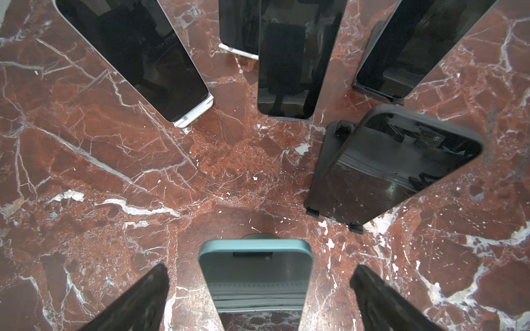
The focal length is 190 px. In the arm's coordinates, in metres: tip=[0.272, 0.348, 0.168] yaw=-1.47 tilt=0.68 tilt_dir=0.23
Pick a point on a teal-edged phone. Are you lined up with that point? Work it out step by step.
Teal-edged phone: at (256, 275)
Spot straight below the gripper: (259, 263)
Offset right in the picture ≈ -0.003 m
Offset up in the picture ≈ -0.010 m
Picture right, in the arm's axes = (cos(yaw), sin(yaw)) = (cos(-1.47), sin(-1.47)) = (0.101, -0.995)
Picture up, in the arm's axes = (-sin(yaw), cos(yaw)) = (0.995, 0.101)
Move = offset right × picture right + offset up × picture up = -0.003 × (0.101, -0.995) + (-0.010) × (0.995, 0.101) = (-0.010, 0.002) m
New position = tip + move = (0.272, 0.348) + (-0.010, 0.002) = (0.262, 0.350) m
Distance to move = √((-0.010)² + 0.002²) = 0.010 m
Lined up (within 0.02 m)? 0.010 < 0.02, so yes
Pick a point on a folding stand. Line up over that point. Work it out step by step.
Folding stand: at (395, 163)
Spot straight below the gripper: (259, 263)
Offset right in the picture ≈ 0.100 m
Offset up in the picture ≈ 0.059 m
Picture right, in the arm's axes = (cos(yaw), sin(yaw)) = (cos(-1.47), sin(-1.47)) = (0.101, -0.995)
Picture up, in the arm's axes = (-sin(yaw), cos(yaw)) = (0.995, 0.101)
Move = offset right × picture right + offset up × picture up = 0.100 × (0.101, -0.995) + 0.059 × (0.995, 0.101) = (0.069, -0.094) m
New position = tip + move = (0.272, 0.348) + (0.069, -0.094) = (0.341, 0.254) m
Distance to move = √(0.069² + (-0.094)²) = 0.117 m
Lined up already (within 0.02 m)? 0.117 ≥ 0.02, so no
